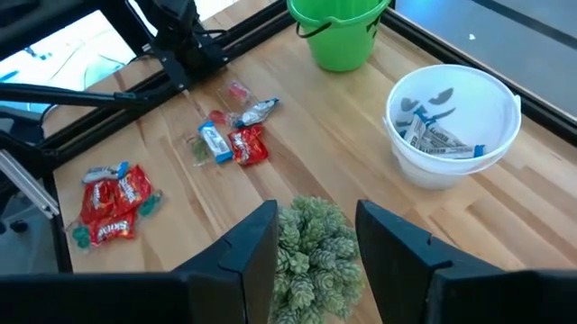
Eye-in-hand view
1. A puck slides from the red candy located at [96, 210] horizontally toward the left border of the image. Will it go over the image's central vertical line?
A) no
B) yes
A
2. If this photo were mirrored by mistake, on which side of the red candy located at [96, 210] would the red wrapper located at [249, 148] appear, left or right?
A) left
B) right
A
3. If you crop this photo from the bottom edge upward, is the red candy located at [96, 210] the last of the two to be cut away, compared with the red wrapper?
A) yes
B) no
B
